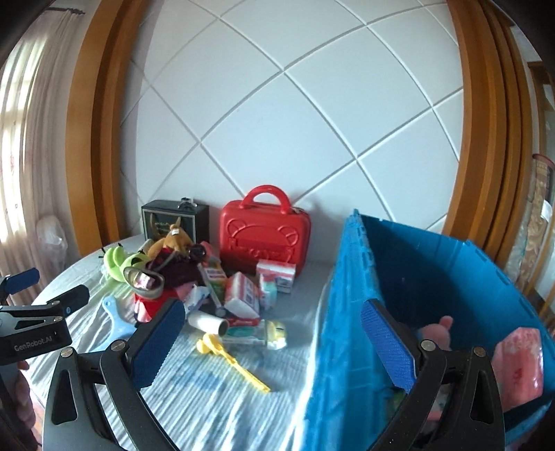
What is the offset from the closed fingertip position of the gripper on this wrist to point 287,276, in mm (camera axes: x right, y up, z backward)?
(40, -79, -488)

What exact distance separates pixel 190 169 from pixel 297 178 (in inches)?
16.38

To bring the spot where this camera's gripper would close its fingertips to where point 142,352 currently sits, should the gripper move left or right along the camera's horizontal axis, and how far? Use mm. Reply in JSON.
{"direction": "left", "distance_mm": 52}

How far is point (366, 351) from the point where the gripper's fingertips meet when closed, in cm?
9.6

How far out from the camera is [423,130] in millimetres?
572

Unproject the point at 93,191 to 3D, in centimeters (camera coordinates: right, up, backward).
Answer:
(-83.0, 21.2, -71.4)

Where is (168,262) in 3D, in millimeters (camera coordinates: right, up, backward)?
(-271, -64, -501)

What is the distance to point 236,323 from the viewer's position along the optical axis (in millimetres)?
490

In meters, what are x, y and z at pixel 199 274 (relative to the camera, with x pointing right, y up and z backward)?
(-0.194, -0.098, -0.539)

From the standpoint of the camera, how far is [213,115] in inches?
26.60

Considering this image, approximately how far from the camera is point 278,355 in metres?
0.43

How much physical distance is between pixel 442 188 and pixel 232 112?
0.86 m

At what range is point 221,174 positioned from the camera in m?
0.76

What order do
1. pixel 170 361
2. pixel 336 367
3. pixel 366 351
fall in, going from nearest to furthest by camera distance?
pixel 366 351, pixel 336 367, pixel 170 361

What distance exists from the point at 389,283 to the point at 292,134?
568 millimetres

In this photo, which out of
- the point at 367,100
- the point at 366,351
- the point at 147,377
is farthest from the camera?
the point at 367,100

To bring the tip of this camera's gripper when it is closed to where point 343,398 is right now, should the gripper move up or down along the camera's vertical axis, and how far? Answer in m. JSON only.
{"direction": "down", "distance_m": 0.078}

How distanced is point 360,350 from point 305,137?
679mm

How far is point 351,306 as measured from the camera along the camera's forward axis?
0.21 meters

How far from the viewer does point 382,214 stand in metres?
0.73

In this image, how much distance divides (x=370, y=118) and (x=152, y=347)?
2.630ft

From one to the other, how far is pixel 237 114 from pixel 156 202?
0.48 m

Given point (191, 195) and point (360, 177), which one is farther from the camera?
point (191, 195)

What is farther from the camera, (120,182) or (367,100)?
(120,182)

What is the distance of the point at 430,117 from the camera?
1.782ft

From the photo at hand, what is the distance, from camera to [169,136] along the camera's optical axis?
0.72 metres

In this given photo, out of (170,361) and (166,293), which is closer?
(170,361)
